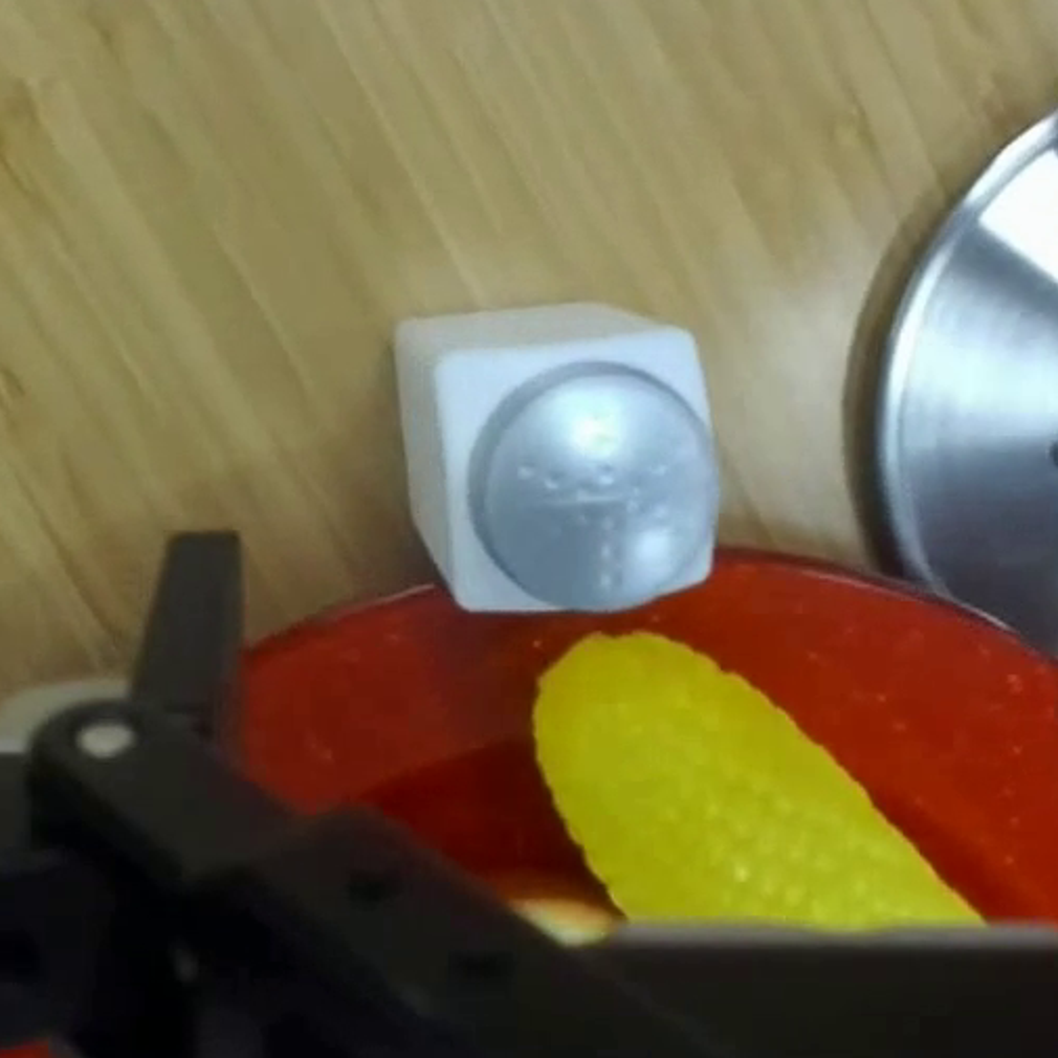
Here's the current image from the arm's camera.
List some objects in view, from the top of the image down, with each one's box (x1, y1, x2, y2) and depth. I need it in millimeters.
white salt shaker: [394, 304, 719, 612], 186 mm
yellow toy corn: [534, 633, 976, 928], 219 mm

